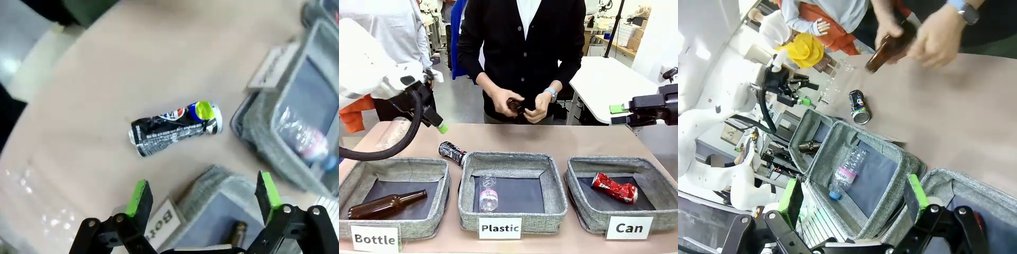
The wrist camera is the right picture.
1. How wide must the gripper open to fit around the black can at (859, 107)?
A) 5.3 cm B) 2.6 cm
A) 5.3 cm
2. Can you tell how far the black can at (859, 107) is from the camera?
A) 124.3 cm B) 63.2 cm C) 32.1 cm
B) 63.2 cm
